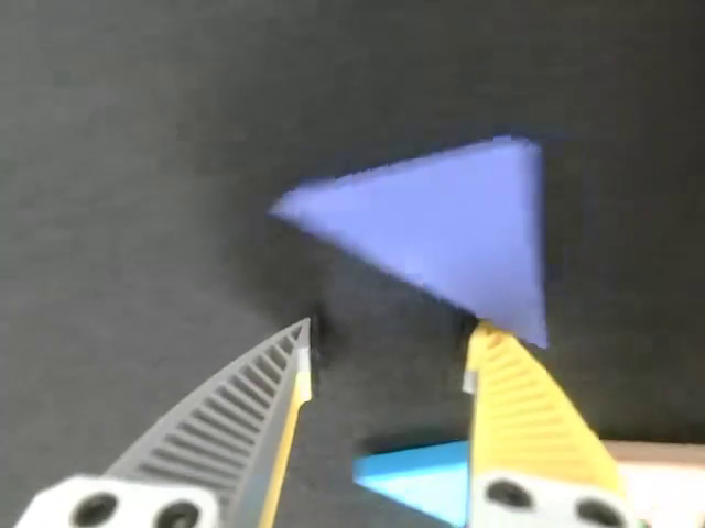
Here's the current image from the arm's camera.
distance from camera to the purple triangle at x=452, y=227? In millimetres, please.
about 99mm
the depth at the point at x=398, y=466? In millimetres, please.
about 123mm
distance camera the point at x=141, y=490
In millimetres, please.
about 73mm
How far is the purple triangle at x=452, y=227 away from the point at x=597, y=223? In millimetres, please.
about 28mm
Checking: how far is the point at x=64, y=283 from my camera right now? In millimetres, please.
about 103mm
